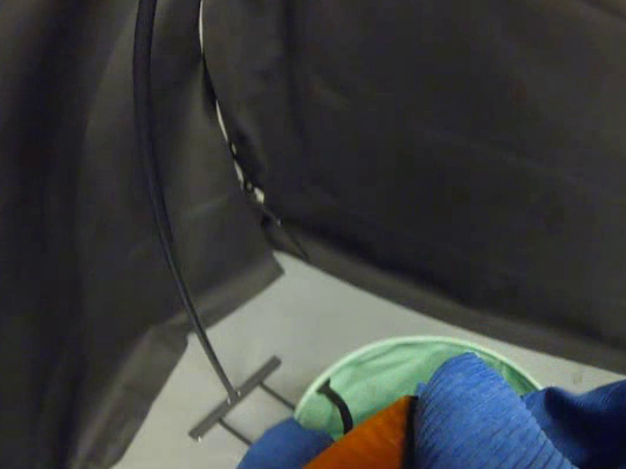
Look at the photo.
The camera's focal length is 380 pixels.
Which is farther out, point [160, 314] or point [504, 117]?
point [160, 314]
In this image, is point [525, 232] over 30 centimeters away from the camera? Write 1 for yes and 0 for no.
1
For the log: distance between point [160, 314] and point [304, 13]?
84.7 centimeters
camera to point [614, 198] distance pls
60.2 centimeters
